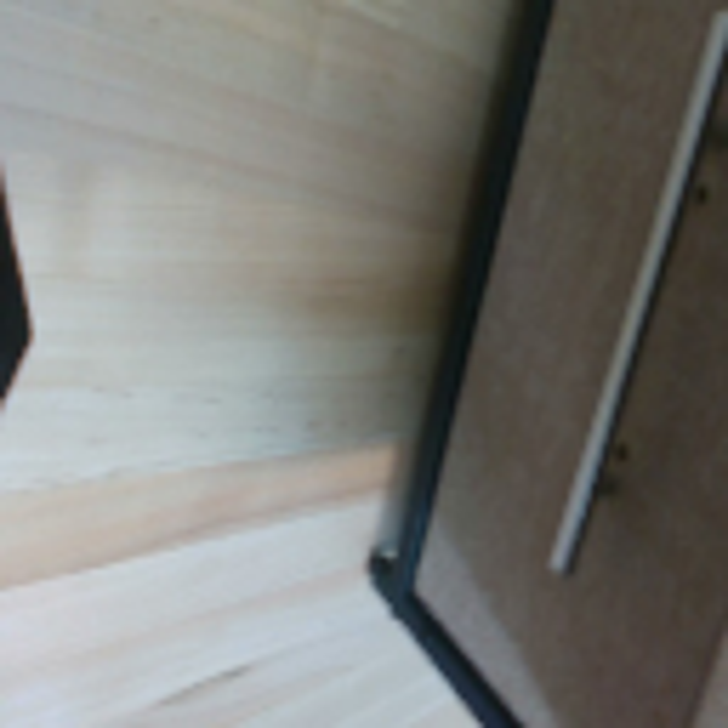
[request] For this image, determine the depth of the spot at pixel (332, 548).
A) 45.3 cm
B) 71.5 cm
C) 28.7 cm
[reply] A
[request] For this image, determine the depth of the spot at pixel (139, 133).
A) 48.0 cm
B) 28.6 cm
[reply] B
[request] For this image, determine the depth of the spot at pixel (531, 361).
A) 10.5 cm
B) 40.5 cm
C) 20.6 cm
[reply] B
[request] For this image, determine the depth of the spot at pixel (480, 76).
A) 28.9 cm
B) 40.8 cm
[reply] B
[request] For this image, determine the depth of the spot at pixel (344, 514).
A) 18.6 cm
B) 28.9 cm
C) 11.9 cm
D) 45.0 cm
[reply] D
[request] For this image, determine the depth of the spot at pixel (281, 497).
A) 80.4 cm
B) 10.4 cm
C) 40.7 cm
D) 20.6 cm
[reply] C
